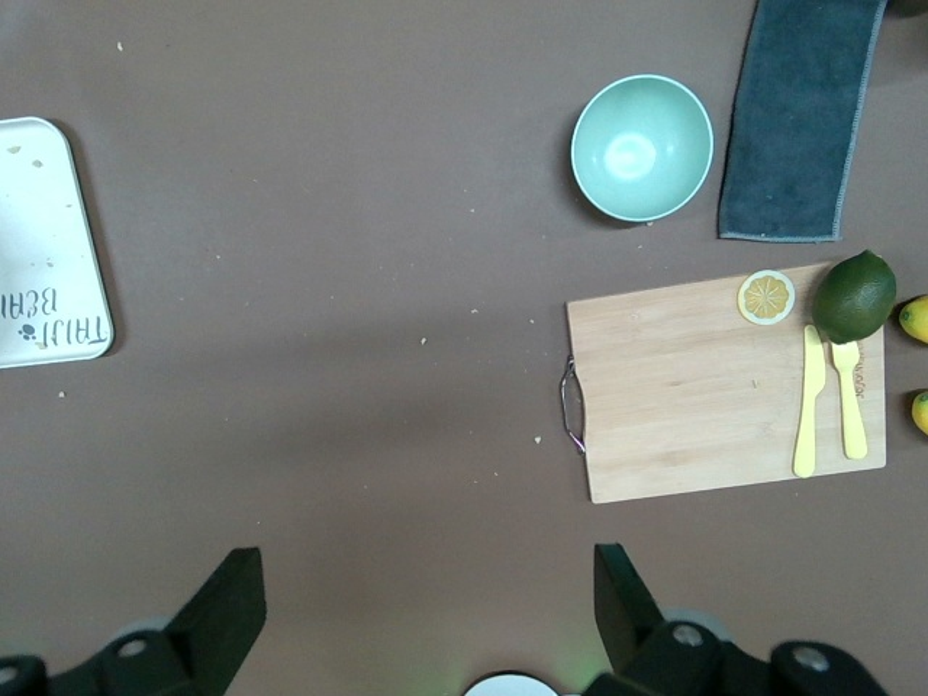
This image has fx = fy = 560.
so where's the lemon slice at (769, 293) relative to the camera? x, y, z please, in centimeters, axes x right, y down, z forward.

(31.8, -6.0, 58.8)

